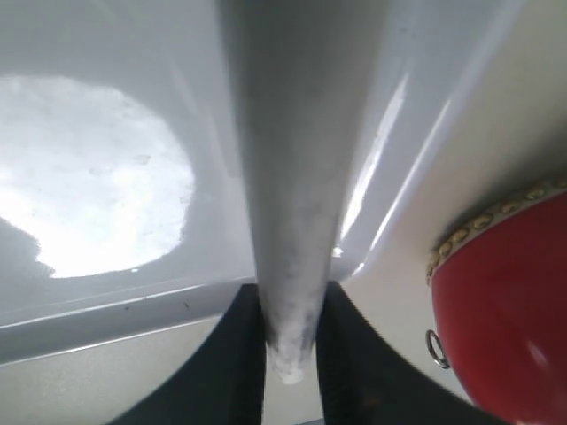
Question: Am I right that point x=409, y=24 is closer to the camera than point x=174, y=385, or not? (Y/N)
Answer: N

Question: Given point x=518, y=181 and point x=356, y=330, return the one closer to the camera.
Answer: point x=356, y=330

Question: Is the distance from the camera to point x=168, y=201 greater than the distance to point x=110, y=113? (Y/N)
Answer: Y

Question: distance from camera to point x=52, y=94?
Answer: 9 cm

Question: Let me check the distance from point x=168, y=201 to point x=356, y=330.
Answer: 7 cm

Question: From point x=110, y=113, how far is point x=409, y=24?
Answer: 7 cm

